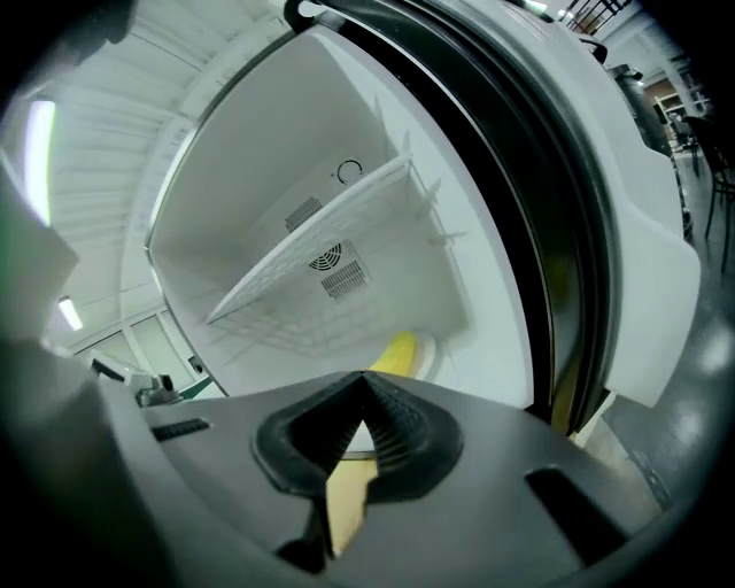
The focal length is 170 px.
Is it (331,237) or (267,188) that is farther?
(267,188)

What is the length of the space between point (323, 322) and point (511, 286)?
350 millimetres

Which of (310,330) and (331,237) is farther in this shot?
(310,330)

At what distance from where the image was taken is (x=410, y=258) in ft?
0.987

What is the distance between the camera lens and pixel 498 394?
143 mm

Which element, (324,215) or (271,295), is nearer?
(324,215)

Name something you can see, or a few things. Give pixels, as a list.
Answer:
- corn (397, 354)

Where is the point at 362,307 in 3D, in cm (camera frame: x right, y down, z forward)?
(-0.9, 3.5, 34.9)

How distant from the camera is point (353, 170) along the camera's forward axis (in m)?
0.273

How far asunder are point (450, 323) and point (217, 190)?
1.469ft

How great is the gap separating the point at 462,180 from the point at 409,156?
0.191 ft

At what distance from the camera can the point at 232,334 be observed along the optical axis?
0.254 metres

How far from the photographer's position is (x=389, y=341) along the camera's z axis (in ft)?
1.168

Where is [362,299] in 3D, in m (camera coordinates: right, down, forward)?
(-0.009, 0.019, 0.344)

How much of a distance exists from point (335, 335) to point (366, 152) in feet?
1.219

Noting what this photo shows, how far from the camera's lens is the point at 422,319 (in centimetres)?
32.7

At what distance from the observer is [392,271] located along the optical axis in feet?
1.036

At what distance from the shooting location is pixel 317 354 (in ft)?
1.330
